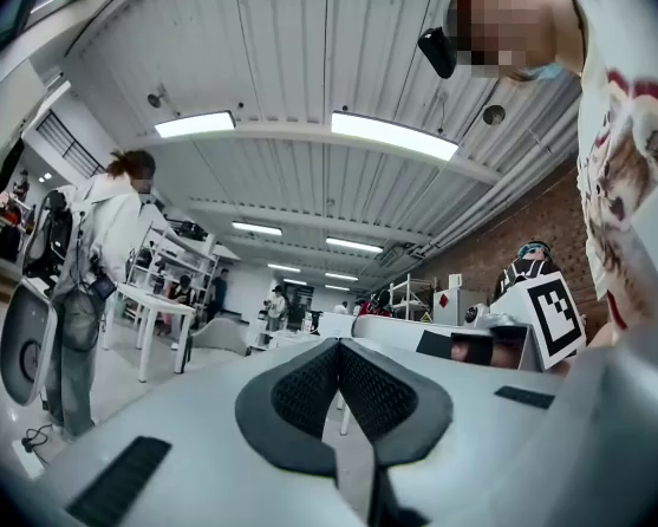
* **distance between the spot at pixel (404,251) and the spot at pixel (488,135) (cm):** 293.3
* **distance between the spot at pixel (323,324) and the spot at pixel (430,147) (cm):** 189.3
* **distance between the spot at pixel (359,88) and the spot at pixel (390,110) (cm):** 38.1
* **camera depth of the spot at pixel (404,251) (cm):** 395.2
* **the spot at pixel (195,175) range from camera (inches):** 107.2
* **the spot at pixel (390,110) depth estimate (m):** 1.350
